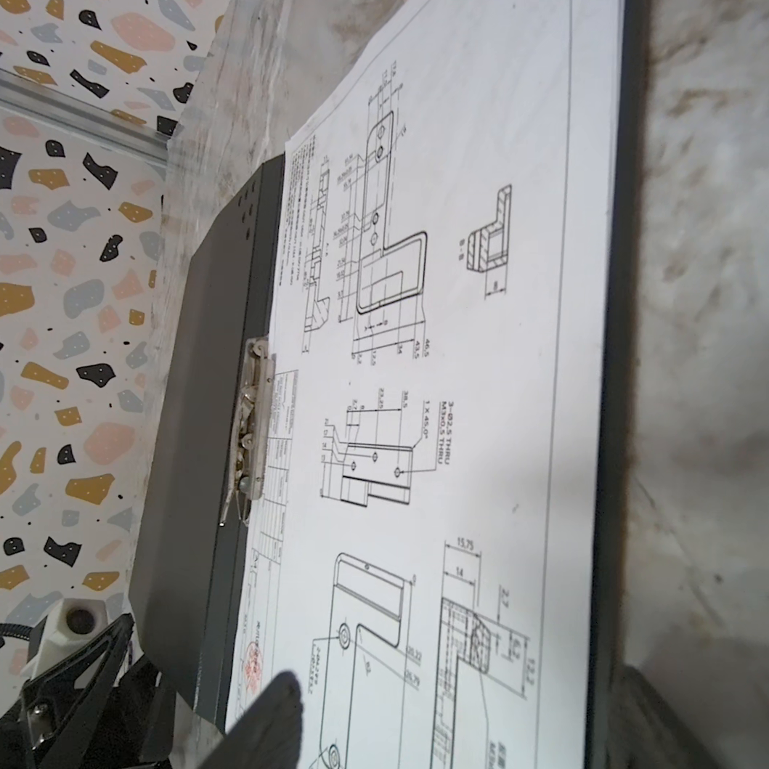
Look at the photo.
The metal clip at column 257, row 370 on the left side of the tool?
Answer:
Yes.
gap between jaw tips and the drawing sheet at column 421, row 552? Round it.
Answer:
2 inches.
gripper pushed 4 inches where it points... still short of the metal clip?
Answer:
Yes.
